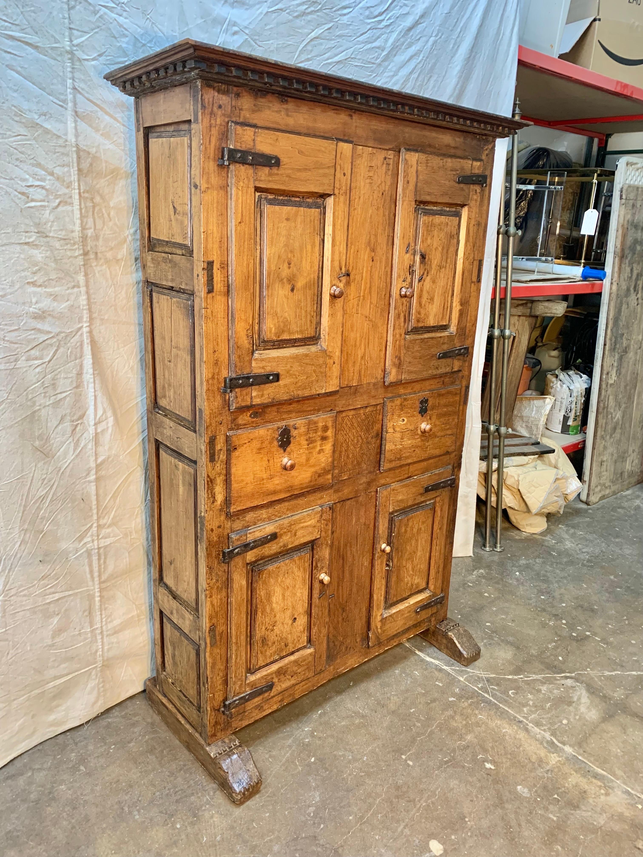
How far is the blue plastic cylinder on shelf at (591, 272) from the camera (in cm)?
316.0
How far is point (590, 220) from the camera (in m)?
3.074
